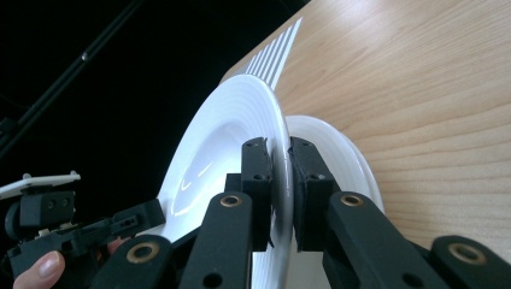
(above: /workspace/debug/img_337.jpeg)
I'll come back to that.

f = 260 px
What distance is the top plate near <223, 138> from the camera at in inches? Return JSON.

{"estimate_in": 8.0}

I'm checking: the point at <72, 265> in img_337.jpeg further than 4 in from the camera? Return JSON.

{"estimate": true}

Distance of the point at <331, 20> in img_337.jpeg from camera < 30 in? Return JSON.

{"estimate": true}

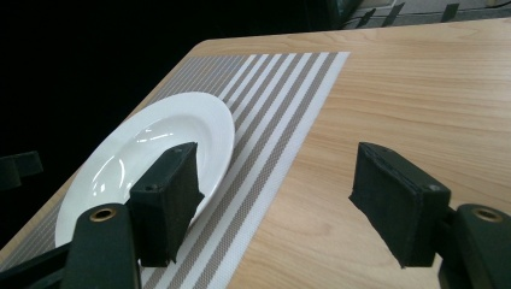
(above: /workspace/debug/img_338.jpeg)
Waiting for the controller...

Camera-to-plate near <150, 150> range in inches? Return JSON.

{"estimate_in": 12.7}

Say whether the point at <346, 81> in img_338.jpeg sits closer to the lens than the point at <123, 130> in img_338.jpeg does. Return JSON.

{"estimate": true}

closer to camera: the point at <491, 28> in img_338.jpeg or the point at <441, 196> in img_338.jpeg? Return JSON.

{"estimate": "point at <441, 196> in img_338.jpeg"}

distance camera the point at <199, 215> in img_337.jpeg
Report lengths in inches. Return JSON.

{"estimate_in": 8.3}

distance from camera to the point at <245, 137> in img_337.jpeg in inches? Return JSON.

{"estimate_in": 7.2}

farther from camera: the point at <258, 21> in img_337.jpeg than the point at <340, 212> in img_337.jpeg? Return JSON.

{"estimate": true}

